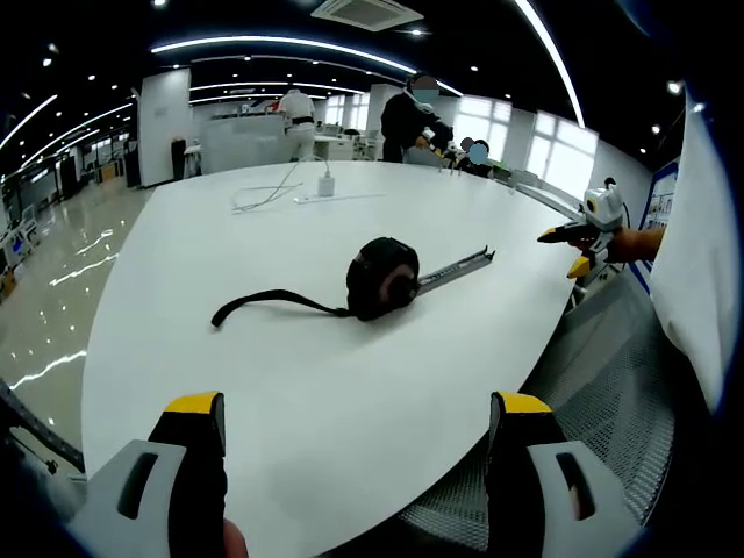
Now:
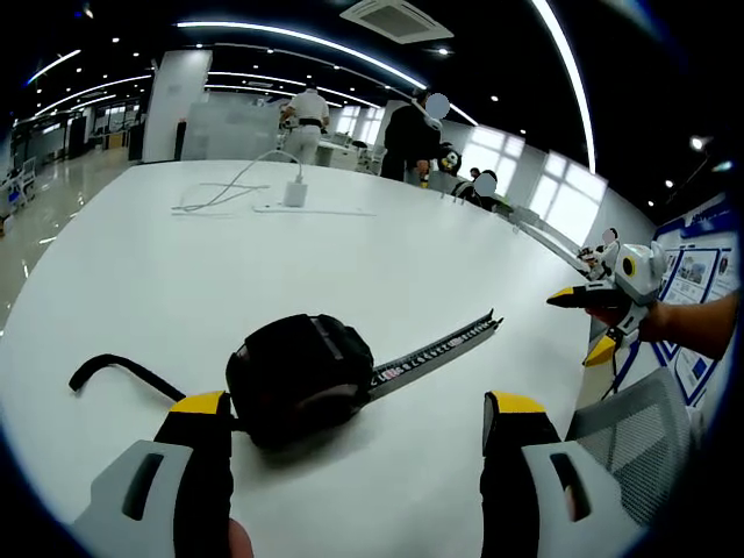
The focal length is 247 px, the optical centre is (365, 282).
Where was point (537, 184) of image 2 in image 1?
[530, 145]
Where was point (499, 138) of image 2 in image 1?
[486, 106]
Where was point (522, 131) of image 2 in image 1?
[507, 96]
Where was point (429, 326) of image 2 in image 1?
[444, 260]
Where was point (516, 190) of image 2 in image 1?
[511, 153]
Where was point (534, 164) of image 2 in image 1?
[524, 126]
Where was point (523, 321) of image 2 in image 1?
[517, 255]
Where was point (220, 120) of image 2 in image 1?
[230, 133]
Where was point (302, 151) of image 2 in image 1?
[301, 149]
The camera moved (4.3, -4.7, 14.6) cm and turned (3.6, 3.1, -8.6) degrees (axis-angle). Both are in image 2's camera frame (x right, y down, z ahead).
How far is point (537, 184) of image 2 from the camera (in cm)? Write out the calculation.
In image 1: (530, 145)
Lens distortion: too large to triangulate
Estimated depth ≈ 419.5 cm
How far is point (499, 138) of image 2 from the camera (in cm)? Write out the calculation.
In image 1: (486, 106)
Lens distortion: too large to triangulate
Estimated depth ≈ 462.8 cm
